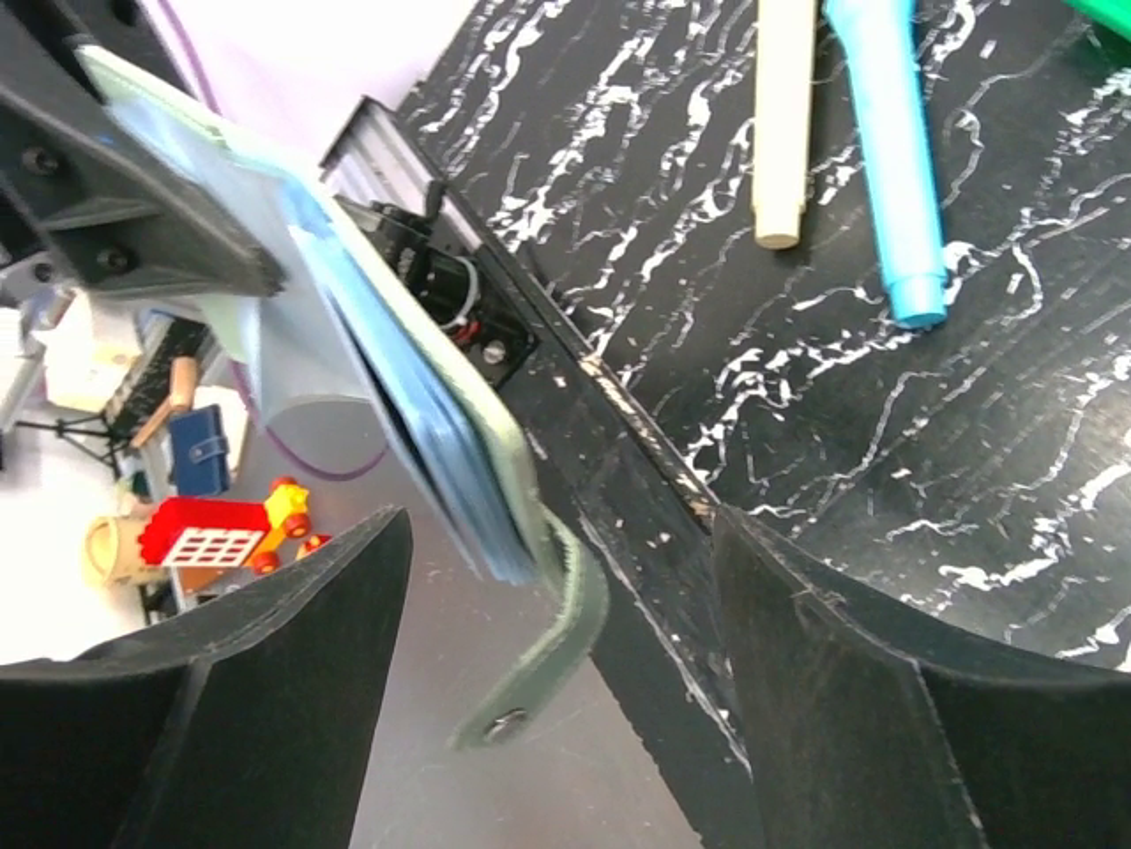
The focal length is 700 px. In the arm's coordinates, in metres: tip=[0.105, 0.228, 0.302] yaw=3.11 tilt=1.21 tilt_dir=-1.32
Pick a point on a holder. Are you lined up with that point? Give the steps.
Holder: pixel (465, 443)
Where the gripper would land if it went straight down: (559, 523)
Offset right in the image ≈ 0.004 m
Offset up in the image ≈ 0.011 m
Image right, in the arm's axes = (cos(yaw), sin(yaw)) = (cos(3.11), sin(3.11)) = (-1.000, 0.032)
Image up, in the arm's axes = (-sin(yaw), cos(yaw)) = (-0.032, -1.000)
Move = offset right × image right + offset up × image up = 0.004 × (-1.000, 0.032) + 0.011 × (-0.032, -1.000) = (-0.004, -0.011) m
New position = tip + move = (0.105, 0.228) + (-0.004, -0.011) = (0.101, 0.217) m
Distance to move = √((-0.004)² + (-0.011)²) = 0.012 m
Lined up (within 0.02 m)? 0.012 < 0.02, so yes
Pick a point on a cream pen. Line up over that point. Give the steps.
Cream pen: pixel (785, 114)
Where the gripper would land if it went straight down: (559, 523)
Offset right in the image ≈ -0.019 m, ignoring height (the point only appears right of the landing spot because of the viewpoint)
Offset up in the image ≈ 0.278 m
Image right, in the arm's axes = (cos(yaw), sin(yaw)) = (cos(3.11), sin(3.11)) = (-1.000, 0.032)
Image up, in the arm's axes = (-sin(yaw), cos(yaw)) = (-0.032, -1.000)
Move = offset right × image right + offset up × image up = -0.019 × (-1.000, 0.032) + 0.278 × (-0.032, -1.000) = (0.010, -0.279) m
New position = tip + move = (0.105, 0.228) + (0.010, -0.279) = (0.115, -0.051) m
Distance to move = √(0.010² + (-0.279)²) = 0.279 m
Already lined up (within 0.02 m)? 0.279 ≥ 0.02, so no
